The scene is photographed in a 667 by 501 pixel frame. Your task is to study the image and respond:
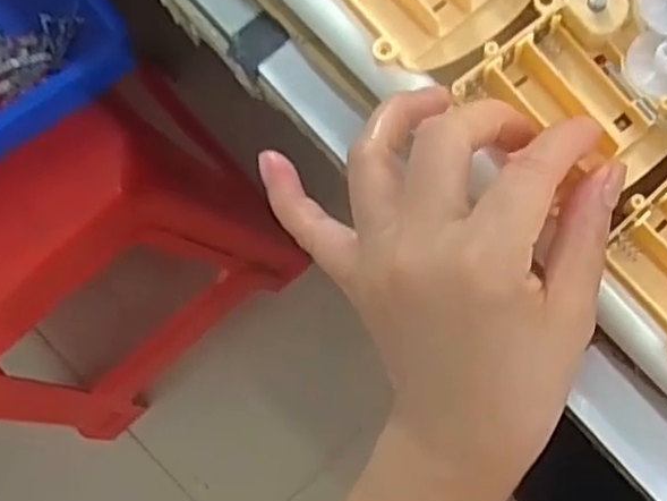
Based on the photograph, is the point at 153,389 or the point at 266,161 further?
the point at 153,389

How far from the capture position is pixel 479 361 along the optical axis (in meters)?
0.232

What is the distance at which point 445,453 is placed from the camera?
0.254m

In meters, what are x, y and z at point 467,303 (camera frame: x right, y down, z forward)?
(0.040, 0.016, 0.226)

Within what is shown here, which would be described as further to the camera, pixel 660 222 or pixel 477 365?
pixel 660 222

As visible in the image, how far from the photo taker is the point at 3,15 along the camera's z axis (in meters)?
0.663

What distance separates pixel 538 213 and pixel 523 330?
0.036 meters

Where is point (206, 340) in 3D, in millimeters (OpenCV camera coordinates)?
(-169, 127, 1114)

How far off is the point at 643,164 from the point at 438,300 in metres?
0.105

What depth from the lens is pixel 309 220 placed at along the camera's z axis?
27.7cm

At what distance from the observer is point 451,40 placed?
0.293 m

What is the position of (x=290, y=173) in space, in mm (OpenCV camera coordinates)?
(-13, -26, 279)

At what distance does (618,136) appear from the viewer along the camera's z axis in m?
0.279

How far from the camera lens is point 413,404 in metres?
0.259

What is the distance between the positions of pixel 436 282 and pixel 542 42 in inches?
4.45

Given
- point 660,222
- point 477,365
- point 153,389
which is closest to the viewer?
point 477,365

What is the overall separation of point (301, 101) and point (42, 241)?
0.411 m

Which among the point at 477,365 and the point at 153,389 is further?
the point at 153,389

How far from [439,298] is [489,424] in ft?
0.143

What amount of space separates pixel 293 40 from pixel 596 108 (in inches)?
4.80

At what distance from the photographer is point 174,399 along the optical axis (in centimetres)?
112.8

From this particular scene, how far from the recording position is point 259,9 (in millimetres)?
323

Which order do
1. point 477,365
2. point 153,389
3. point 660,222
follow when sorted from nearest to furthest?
point 477,365, point 660,222, point 153,389
